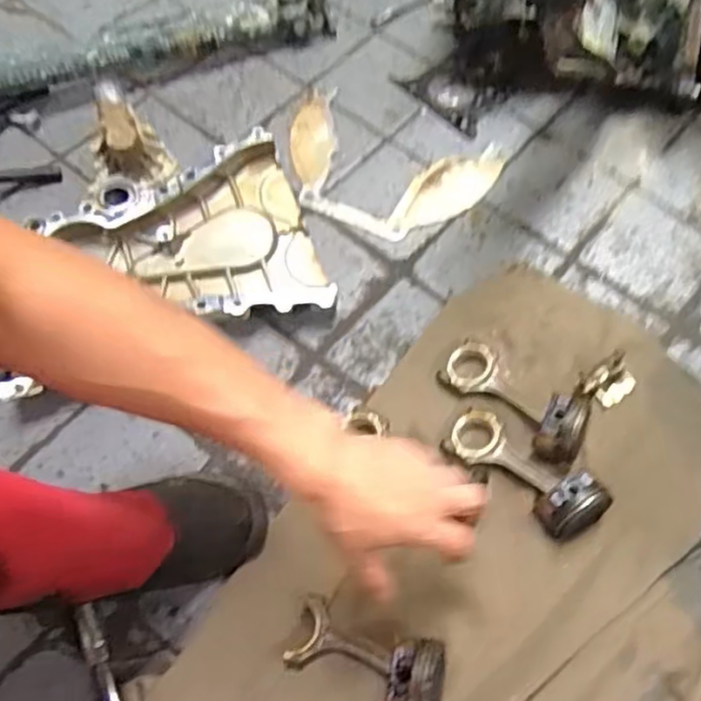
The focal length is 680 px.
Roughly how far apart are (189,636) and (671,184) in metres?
0.763

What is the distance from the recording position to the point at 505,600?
64.3cm

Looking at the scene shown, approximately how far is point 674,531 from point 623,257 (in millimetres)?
340

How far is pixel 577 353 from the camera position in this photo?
29.18 inches

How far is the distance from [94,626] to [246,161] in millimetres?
516

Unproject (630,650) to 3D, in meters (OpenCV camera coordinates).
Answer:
(0.272, 0.287, 0.612)

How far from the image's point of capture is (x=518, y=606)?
2.094 feet

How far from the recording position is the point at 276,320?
2.645ft

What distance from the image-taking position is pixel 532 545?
2.179 feet

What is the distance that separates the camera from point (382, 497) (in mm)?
495

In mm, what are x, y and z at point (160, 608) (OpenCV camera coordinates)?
(-168, 243, 681)

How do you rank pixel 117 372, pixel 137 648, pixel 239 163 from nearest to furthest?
pixel 117 372 → pixel 137 648 → pixel 239 163

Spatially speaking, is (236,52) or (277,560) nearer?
(277,560)

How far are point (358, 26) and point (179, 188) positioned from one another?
41.5cm

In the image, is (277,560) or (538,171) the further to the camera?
(538,171)

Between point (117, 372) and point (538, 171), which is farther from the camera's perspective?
point (538, 171)

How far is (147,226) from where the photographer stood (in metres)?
0.811

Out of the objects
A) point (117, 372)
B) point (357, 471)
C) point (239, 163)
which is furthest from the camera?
point (239, 163)

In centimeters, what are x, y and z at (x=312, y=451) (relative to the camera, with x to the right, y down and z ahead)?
(-2.0, 6.8, 46.9)

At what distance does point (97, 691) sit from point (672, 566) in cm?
54.5

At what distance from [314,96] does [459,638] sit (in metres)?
0.715

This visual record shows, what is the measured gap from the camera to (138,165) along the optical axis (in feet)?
2.626

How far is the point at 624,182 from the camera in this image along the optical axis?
84.4cm
